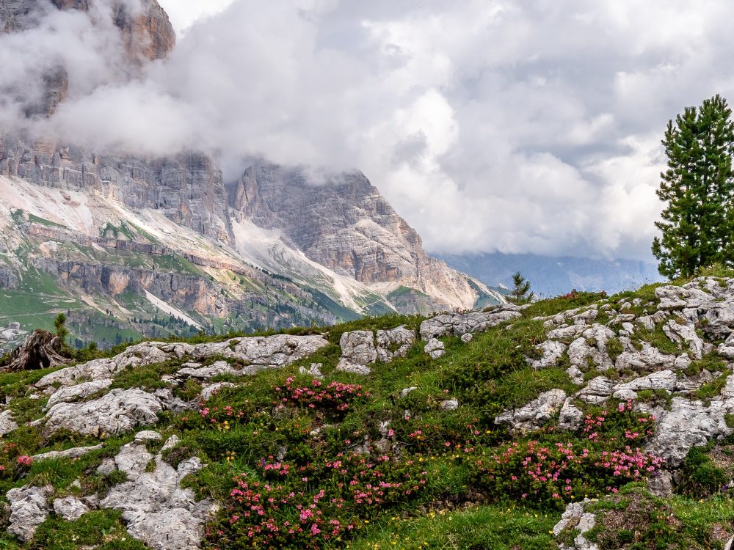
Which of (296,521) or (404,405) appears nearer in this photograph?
(296,521)

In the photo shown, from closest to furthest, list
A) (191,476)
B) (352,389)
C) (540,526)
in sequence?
(540,526) < (191,476) < (352,389)

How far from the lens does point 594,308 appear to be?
101 ft

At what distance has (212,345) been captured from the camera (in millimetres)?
31913

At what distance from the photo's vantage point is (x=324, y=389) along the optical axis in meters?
27.3

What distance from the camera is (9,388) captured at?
30.2 meters

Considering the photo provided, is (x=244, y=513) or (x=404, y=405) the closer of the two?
(x=244, y=513)

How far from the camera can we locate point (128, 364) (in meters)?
30.5

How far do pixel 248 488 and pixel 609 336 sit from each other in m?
14.2

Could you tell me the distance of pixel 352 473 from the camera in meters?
23.1

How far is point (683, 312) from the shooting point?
2865 centimetres

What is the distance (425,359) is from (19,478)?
46.4 feet

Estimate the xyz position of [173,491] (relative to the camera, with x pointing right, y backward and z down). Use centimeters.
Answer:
(-527, -2250, 619)

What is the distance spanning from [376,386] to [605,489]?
33.2 feet

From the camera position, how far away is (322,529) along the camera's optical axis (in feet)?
68.0

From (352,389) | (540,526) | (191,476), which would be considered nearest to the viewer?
(540,526)

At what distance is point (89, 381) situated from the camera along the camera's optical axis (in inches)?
1157

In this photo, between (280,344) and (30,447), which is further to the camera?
(280,344)

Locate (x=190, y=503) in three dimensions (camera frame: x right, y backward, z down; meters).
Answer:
(-4.71, -22.02, 6.40)

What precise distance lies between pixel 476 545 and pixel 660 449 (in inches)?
294

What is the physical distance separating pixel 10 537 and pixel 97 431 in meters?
5.22

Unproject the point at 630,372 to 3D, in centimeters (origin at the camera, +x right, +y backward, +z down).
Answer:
(945, -2594, 345)

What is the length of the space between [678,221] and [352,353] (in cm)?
3920
